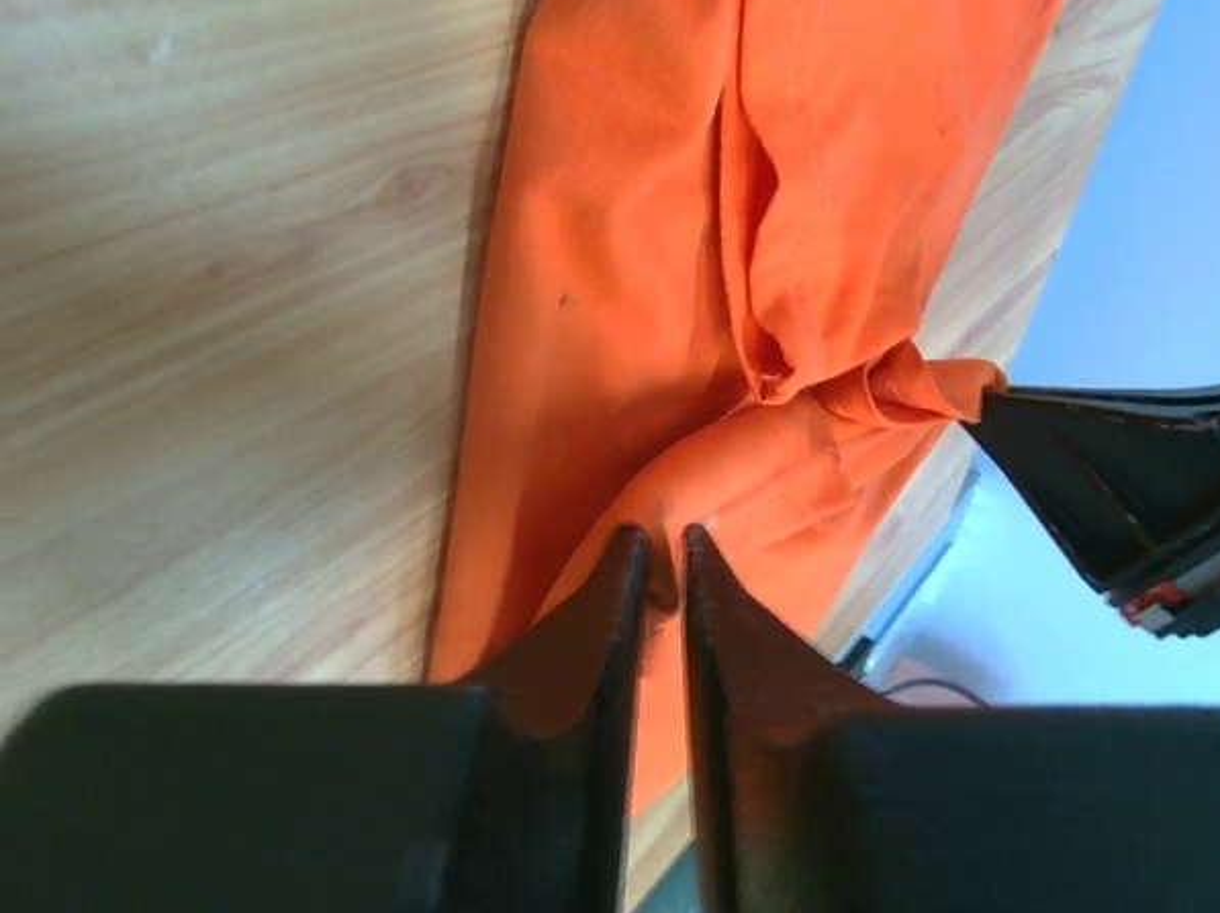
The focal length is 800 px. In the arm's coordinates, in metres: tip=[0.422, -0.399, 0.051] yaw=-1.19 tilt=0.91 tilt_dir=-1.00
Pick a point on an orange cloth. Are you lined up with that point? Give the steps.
Orange cloth: pixel (761, 119)
Spot straight below the gripper: (558, 476)
Error right in the image ≈ 0.050 m
Error up in the image ≈ 0.061 m
Image right, in the arm's axes = (cos(yaw), sin(yaw)) = (cos(-1.19), sin(-1.19)) = (0.372, -0.928)
Image up, in the arm's axes = (-sin(yaw), cos(yaw)) = (0.928, 0.372)
Move = error right × image right + error up × image up = 0.050 × (0.372, -0.928) + 0.061 × (0.928, 0.372) = (0.075, -0.024) m
Target = tip + move = (0.422, -0.399) + (0.075, -0.024) = (0.497, -0.423) m
Length of the move = √(0.075² + (-0.024)²) = 0.079 m
Lined up (within 0.02 m)? 0.079 ≥ 0.02, so no
